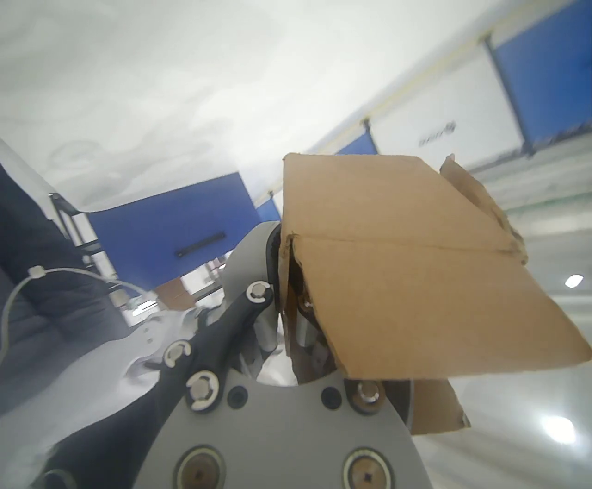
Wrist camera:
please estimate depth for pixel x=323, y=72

About 31.3 centimetres

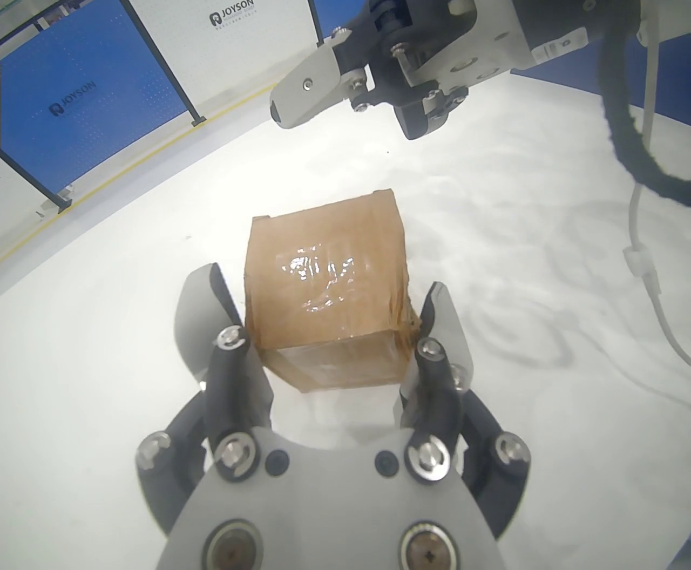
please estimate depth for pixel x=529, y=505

About 11.3 centimetres

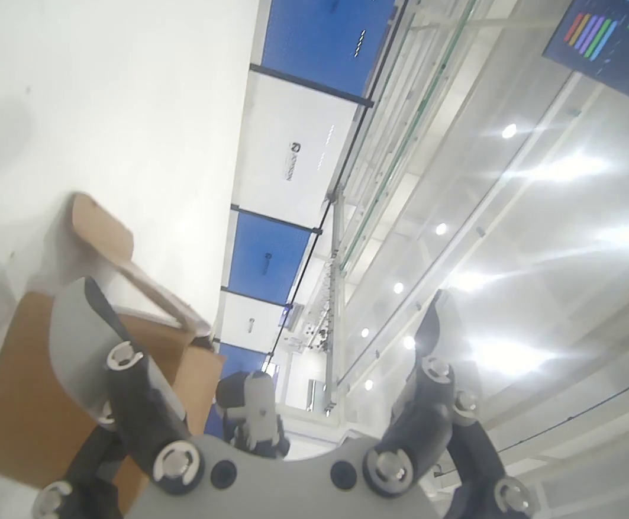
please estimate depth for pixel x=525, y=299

About 422.9 centimetres

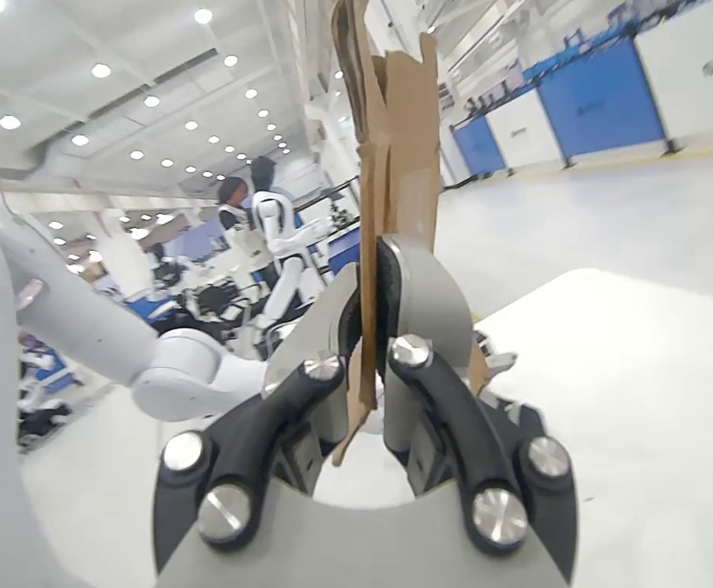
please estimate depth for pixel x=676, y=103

About 305.7 centimetres

